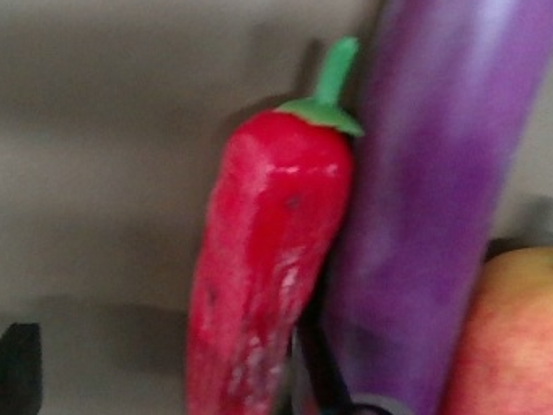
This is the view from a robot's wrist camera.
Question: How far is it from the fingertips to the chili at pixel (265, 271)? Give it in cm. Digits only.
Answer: 4.2

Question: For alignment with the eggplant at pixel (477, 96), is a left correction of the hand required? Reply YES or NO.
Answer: NO

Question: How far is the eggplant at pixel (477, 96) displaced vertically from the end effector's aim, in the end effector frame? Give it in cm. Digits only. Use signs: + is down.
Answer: -6.9

